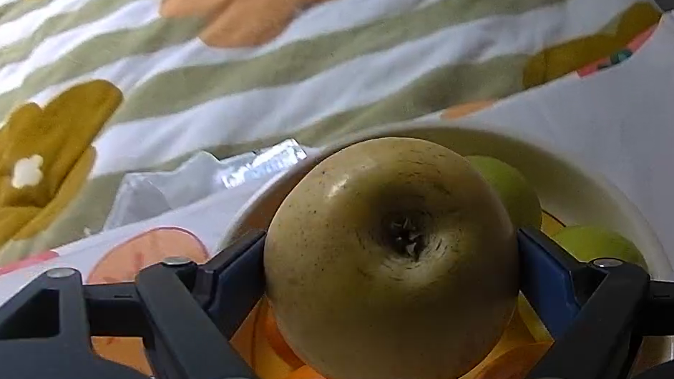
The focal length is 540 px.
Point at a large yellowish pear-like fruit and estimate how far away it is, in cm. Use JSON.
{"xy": [392, 249], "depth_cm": 11.6}
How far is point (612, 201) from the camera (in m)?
0.225
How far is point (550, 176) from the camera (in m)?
0.245
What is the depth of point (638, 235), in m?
0.212
